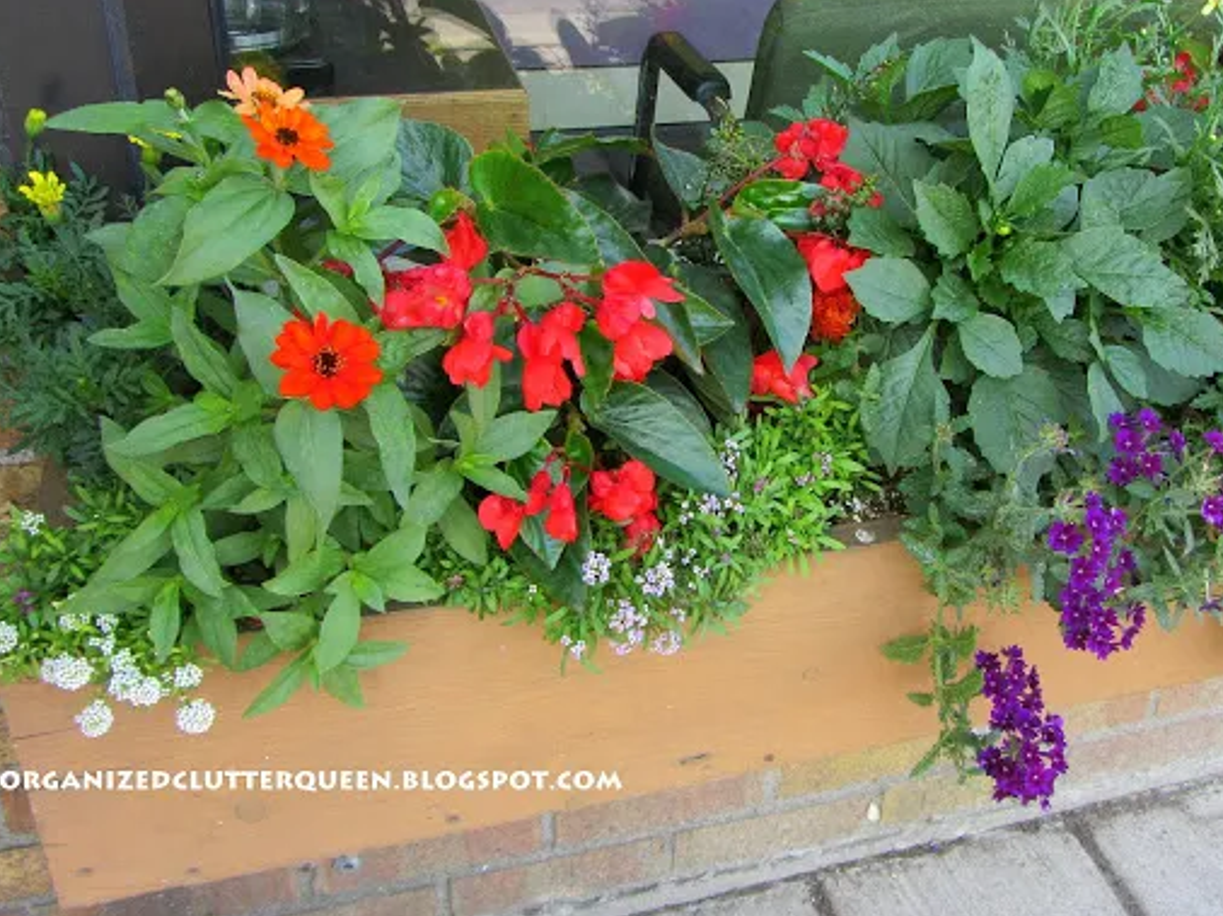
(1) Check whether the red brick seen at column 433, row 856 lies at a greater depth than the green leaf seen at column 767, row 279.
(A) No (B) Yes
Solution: (B) Yes
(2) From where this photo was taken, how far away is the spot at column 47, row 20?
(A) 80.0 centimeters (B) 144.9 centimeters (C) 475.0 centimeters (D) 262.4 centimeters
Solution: (B) 144.9 centimeters
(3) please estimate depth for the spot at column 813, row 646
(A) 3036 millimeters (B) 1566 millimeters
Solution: (B) 1566 millimeters
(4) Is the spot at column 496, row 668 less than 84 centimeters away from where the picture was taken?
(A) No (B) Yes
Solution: (A) No
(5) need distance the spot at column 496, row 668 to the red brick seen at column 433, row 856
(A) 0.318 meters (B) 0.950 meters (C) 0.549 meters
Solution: (A) 0.318 meters
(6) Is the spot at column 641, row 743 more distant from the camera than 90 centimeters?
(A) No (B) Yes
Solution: (B) Yes
